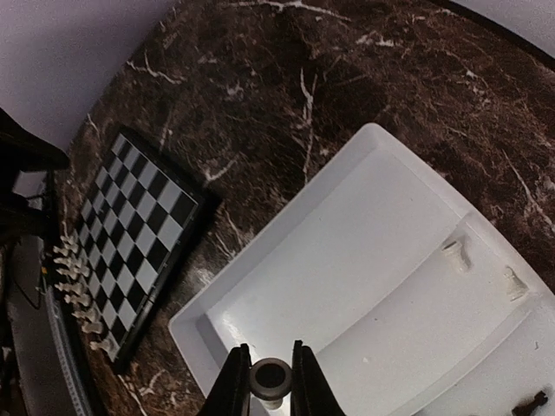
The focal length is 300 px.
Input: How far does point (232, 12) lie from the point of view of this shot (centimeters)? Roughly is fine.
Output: Point (232, 12) sits about 42 cm away.
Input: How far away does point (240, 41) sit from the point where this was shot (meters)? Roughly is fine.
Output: Estimated at 0.38 m.
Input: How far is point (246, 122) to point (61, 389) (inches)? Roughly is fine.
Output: Best guess: 24 in.
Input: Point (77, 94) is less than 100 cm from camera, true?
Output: yes
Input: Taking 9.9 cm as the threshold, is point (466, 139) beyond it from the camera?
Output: yes
